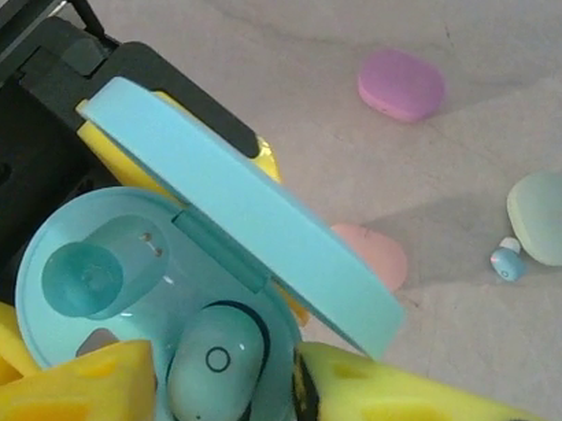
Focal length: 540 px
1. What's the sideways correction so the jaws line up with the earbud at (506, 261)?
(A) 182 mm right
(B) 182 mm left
A
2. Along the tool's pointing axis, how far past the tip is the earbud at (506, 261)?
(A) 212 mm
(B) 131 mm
A
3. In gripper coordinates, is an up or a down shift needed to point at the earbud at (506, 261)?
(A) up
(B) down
B
